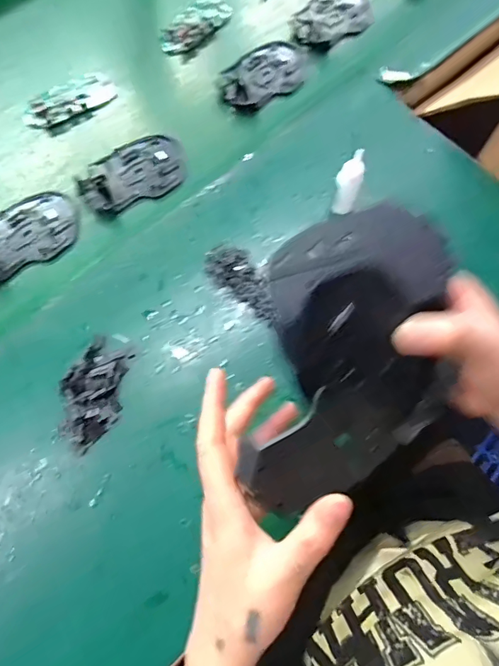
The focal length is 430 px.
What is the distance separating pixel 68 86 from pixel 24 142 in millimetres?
85

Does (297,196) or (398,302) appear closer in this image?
(398,302)

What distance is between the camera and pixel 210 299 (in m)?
0.410

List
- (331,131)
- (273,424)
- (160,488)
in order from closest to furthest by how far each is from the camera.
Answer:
1. (273,424)
2. (160,488)
3. (331,131)

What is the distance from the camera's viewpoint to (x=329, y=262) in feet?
0.800

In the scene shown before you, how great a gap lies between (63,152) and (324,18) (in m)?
0.354

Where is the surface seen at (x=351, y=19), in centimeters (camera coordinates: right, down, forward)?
(12.5, -38.2, 53.9)

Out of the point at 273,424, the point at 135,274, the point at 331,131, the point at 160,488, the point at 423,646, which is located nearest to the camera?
the point at 423,646

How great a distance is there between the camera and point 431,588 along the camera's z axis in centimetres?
26.7

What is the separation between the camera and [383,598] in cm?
26.7

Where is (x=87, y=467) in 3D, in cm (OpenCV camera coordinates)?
(-13.5, 11.2, 36.0)

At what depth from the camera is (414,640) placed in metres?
0.229

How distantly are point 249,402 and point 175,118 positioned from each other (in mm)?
362

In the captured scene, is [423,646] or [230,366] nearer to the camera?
[423,646]

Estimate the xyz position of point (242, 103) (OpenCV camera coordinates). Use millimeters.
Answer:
(-8, -254, 490)

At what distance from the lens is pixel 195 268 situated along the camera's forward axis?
424 millimetres

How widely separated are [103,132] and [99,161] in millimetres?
45

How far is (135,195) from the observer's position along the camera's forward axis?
1.489 ft

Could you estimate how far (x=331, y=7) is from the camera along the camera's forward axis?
1.815 ft

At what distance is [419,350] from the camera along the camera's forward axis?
24.2cm

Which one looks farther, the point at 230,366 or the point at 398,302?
the point at 230,366

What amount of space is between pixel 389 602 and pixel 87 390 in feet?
0.907

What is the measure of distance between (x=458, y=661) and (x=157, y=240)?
39.6 cm
